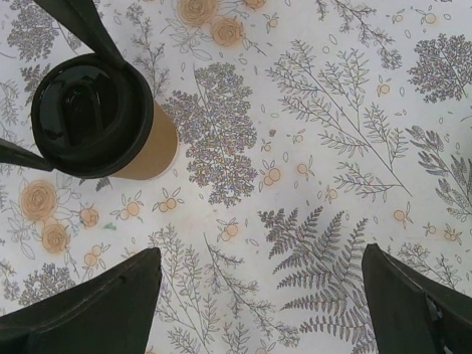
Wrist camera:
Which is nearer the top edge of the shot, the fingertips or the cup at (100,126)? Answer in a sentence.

The cup at (100,126) is closer to the top edge than the fingertips.

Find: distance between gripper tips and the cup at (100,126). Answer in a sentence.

The cup at (100,126) lies roughly 0.167 m from the fingertips.

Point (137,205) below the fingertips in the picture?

No.

